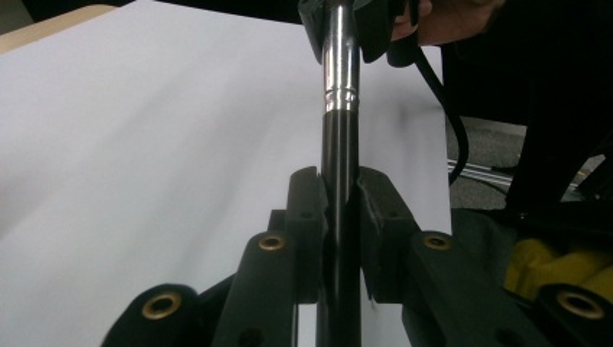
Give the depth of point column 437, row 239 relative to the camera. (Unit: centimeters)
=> 6.2
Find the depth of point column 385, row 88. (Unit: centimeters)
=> 36.0
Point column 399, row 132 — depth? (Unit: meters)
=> 0.301
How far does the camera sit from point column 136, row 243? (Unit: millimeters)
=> 194
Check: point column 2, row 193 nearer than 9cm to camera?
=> No.
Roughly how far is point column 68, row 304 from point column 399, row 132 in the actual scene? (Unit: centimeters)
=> 27.7
